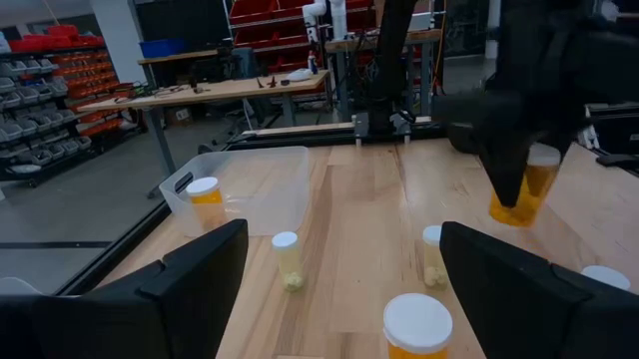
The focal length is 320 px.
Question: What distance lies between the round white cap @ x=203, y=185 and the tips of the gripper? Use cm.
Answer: about 38.4 cm

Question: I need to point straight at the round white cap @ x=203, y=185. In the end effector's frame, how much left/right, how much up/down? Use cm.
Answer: left by 17.7 cm and down by 10.3 cm

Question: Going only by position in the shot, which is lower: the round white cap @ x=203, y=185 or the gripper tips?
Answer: the gripper tips

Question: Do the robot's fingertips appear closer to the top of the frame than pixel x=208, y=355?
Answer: yes

